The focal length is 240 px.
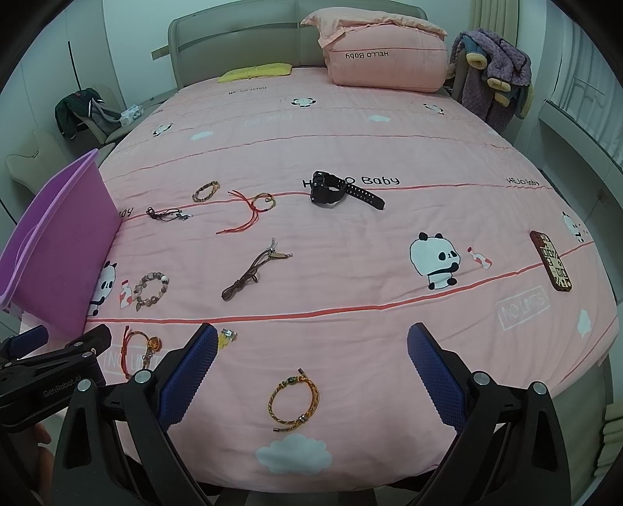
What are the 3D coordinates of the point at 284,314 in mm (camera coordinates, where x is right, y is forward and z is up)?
(-36, 288, -60)

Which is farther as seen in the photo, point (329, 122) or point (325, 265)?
point (329, 122)

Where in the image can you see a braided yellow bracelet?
(294, 403)

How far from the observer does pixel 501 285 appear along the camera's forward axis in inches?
11.72

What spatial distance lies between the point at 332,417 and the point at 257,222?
1.021 ft

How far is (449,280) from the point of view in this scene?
0.312 metres

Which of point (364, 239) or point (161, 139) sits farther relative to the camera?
point (161, 139)

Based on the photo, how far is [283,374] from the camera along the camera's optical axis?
0.245 meters

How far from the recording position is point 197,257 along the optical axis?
347 millimetres

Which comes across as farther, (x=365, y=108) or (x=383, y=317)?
(x=365, y=108)

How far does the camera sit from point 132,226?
0.401 meters

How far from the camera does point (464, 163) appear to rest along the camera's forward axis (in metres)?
0.518

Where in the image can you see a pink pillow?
[386,58]

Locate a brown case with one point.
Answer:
(551, 261)

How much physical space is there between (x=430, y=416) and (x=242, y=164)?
1.911ft

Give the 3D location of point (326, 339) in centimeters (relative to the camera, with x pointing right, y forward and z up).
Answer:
(1.6, 26.8, -8.6)

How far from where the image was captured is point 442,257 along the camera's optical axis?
0.339 metres

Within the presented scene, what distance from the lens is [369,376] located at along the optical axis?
0.242 meters

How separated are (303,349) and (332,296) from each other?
0.077 metres

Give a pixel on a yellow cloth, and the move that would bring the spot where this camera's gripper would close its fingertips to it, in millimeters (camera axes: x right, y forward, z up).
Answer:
(257, 72), offset (-354, 991, 1262)

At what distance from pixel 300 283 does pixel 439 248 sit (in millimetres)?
232
